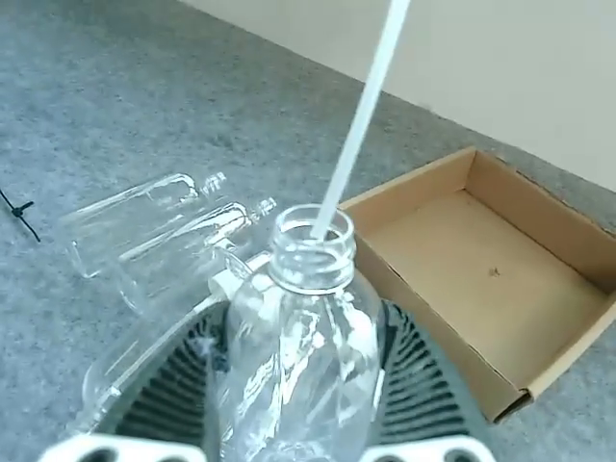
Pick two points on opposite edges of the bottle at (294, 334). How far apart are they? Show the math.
True size ≈ 3.9 cm
Edges: (227, 329), (376, 341)
Apparent size = sqrt((376 - 227)^2 + (341 - 329)^2) = 149 px
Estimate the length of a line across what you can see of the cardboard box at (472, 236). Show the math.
True size ≈ 15.7 cm
Edges: (415, 171), (577, 356)
Apparent size = sqrt((577 - 415)^2 + (356 - 171)^2) = 246 px
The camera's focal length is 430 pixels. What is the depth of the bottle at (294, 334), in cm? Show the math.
Distance = focal length * true size / apparent size = 430 * 3.9 / 149 = 11.3 cm
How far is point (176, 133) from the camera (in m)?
0.39
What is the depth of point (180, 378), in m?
0.09
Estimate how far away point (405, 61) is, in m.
0.46
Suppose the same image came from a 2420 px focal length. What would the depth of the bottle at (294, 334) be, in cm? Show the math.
Distance = focal length * true size / apparent size = 2420 * 3.9 / 149 = 63.3 cm
